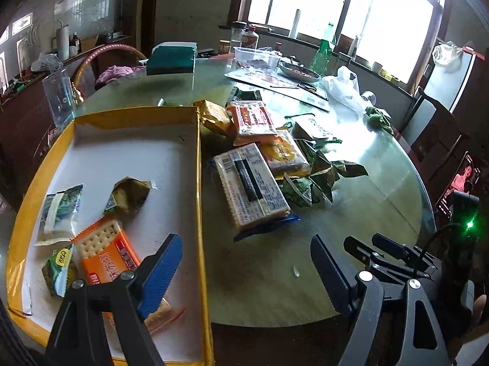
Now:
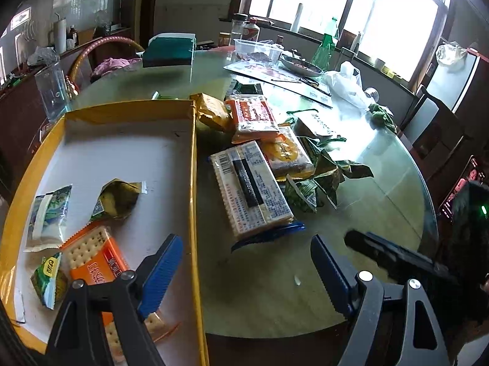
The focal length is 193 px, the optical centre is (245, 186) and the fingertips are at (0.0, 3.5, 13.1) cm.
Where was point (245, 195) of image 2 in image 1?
[246, 191]
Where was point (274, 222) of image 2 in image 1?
[273, 214]
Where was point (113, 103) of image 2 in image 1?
[121, 109]
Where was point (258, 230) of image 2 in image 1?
[257, 222]
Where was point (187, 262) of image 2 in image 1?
[193, 251]
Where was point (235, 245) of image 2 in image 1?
[237, 236]
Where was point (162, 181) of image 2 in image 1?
[169, 180]
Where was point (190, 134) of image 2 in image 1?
[195, 137]
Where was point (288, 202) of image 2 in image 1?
[286, 197]
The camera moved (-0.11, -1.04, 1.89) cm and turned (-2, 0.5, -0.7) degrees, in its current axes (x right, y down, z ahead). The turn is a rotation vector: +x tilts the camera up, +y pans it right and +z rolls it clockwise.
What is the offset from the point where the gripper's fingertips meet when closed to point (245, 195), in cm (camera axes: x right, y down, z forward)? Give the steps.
Same point in image 1: (246, 191)
Lens distortion: small
Without the rotation = (246, 191) rotated by (2, -0.5, 0.7) degrees = (244, 184)
Parallax in y = 184 - 195 = -11 px
Pixels from centre = 184 - 186 = -2 px
Depth = (focal length * move down - pixels from centre * move ahead) / parallax = (193 * (-1.04) - (-2) * 1.89) / (-11) = (-200.72 - (-3.78)) / (-11) = -196.94 / (-11) = 17.9 cm
Right of the camera = (x - centre x) * depth / focal length = (245 - 245) * 17.9 / 193 = 0.0 cm
Down from the camera = (y - centre y) * depth / focal length = (195 - 186) * 17.9 / 193 = 0.8 cm
Offset = (right, down, depth) - fingertips = (0.0, 0.8, 17.9) - (0.0, 3.5, 13.1) = (0.0, -2.7, 4.8) cm
Would the fingertips close on that exact spot? no
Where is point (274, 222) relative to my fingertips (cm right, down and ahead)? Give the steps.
Same point in image 1: (273, 214)
Lens distortion: small
Without the rotation = (273, 214) rotated by (2, -0.5, 0.7) degrees = (271, 207)
Parallax in y = 207 - 222 = -15 px
Pixels from centre = 207 - 186 = 21 px
Depth = (focal length * move down - pixels from centre * move ahead) / parallax = (193 * (-1.04) - 21 * 1.89) / (-15) = (-200.72 - 39.69) / (-15) = -240.41 / (-15) = 16.0 cm
Right of the camera = (x - centre x) * depth / focal length = (274 - 245) * 16.0 / 193 = 2.4 cm
Down from the camera = (y - centre y) * depth / focal length = (222 - 186) * 16.0 / 193 = 3.0 cm
Offset = (right, down, depth) - fingertips = (2.4, 3.0, 16.0) - (0.0, 3.5, 13.1) = (2.4, -0.5, 2.9) cm
Would the fingertips close on that exact spot? no
